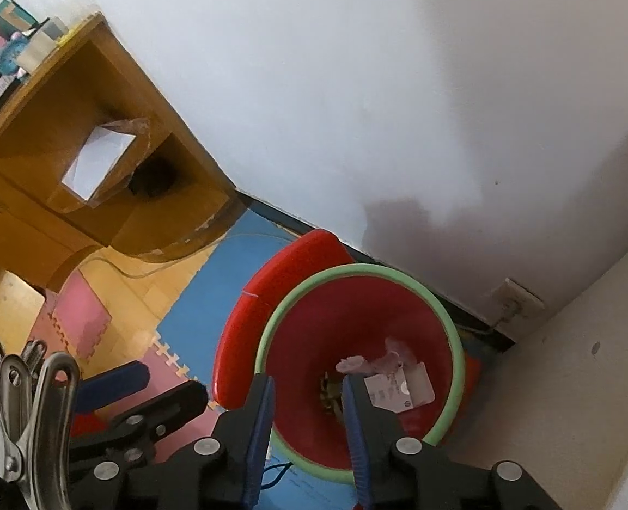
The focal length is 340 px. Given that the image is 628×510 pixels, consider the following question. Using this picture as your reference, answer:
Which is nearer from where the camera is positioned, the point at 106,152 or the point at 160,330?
the point at 106,152

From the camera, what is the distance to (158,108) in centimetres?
69.5

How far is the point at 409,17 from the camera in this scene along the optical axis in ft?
0.736

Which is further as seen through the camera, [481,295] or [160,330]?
[160,330]

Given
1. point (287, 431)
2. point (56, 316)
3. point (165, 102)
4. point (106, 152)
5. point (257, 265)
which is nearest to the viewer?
point (287, 431)

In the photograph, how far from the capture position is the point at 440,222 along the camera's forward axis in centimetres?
48.4

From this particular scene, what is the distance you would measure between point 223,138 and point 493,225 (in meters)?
0.591

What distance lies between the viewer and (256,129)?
591 mm

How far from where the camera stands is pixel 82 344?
1.148 meters

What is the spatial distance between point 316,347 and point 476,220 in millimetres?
304

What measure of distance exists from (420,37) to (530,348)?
1.489ft

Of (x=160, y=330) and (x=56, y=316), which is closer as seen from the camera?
(x=160, y=330)

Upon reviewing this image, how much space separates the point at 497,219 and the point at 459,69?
0.211 meters

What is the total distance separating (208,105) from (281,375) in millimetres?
525

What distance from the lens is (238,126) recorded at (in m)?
0.618

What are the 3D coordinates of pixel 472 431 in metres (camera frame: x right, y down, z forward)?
(0.258, 0.276, 0.442)

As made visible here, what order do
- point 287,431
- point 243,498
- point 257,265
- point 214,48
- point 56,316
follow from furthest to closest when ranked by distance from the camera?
point 56,316
point 257,265
point 214,48
point 287,431
point 243,498

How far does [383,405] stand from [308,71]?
507 mm

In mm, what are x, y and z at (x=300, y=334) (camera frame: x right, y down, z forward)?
(-19, 112, 466)

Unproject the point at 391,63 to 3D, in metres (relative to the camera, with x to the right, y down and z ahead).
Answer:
(0.075, -0.189, 0.286)

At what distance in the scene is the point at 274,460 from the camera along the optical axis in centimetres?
77.6

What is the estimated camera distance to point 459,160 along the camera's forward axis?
0.346 m

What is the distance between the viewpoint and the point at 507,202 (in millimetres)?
344
